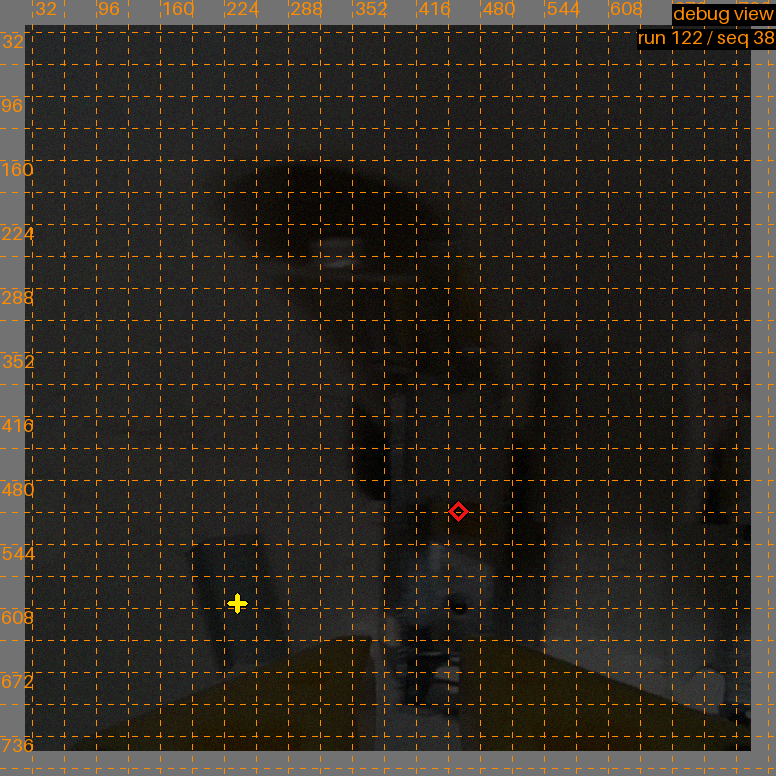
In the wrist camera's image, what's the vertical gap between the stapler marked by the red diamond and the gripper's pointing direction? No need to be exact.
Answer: 1 cm up
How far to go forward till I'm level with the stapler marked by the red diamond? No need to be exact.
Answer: 2 cm
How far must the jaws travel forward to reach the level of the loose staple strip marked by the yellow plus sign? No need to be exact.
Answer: 4 cm
